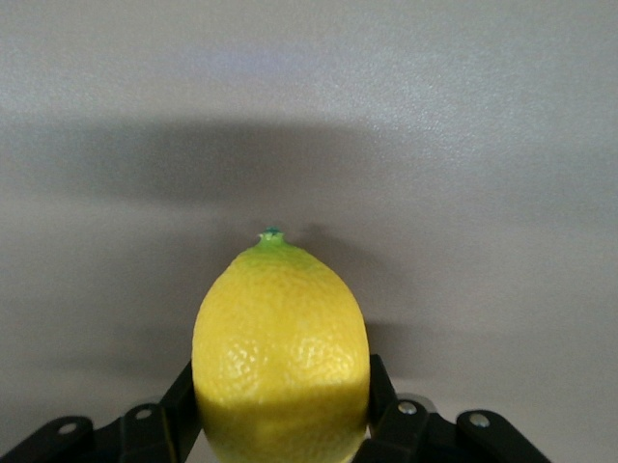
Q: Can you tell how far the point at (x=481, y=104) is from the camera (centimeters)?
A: Close to 13.3 cm.
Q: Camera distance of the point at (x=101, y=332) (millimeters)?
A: 165 mm from the camera.
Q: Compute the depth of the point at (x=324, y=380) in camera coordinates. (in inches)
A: Close to 4.4 in.
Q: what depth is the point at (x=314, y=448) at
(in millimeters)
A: The point at (x=314, y=448) sits about 111 mm away.
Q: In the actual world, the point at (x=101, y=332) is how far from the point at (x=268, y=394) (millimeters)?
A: Around 99 mm.
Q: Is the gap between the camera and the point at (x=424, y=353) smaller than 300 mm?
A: Yes.
